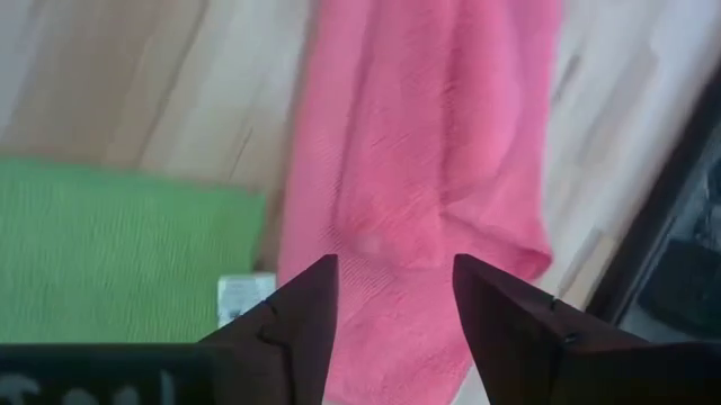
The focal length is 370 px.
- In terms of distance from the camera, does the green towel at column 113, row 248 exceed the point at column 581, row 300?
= no
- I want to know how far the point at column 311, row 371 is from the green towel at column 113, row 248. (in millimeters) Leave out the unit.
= 97
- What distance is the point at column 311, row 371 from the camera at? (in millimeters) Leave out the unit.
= 72
